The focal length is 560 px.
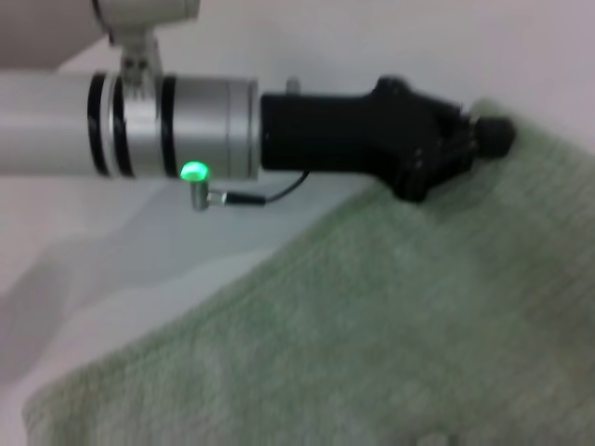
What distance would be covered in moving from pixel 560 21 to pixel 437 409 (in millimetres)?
280

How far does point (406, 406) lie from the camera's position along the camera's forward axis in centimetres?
26.9

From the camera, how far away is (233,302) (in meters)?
0.339

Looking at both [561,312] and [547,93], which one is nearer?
[561,312]

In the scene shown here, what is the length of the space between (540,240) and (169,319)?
0.724 ft

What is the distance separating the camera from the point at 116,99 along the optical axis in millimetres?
289

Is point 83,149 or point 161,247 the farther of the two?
point 161,247

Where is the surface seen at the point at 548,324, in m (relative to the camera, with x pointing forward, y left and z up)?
(0.268, -0.115, -0.047)

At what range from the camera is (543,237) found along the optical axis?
0.969 ft

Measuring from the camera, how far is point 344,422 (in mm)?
275

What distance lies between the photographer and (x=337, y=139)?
0.306 meters

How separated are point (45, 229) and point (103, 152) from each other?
0.642ft

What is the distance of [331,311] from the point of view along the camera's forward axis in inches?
12.31

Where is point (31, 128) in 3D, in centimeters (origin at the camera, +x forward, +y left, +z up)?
(28.1, 13.5, 4.7)

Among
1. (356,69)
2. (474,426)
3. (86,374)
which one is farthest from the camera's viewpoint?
(356,69)

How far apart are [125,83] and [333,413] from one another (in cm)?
19.6

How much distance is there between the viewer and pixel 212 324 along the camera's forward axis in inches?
13.20

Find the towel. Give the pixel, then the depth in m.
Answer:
[372, 335], 0.296 m
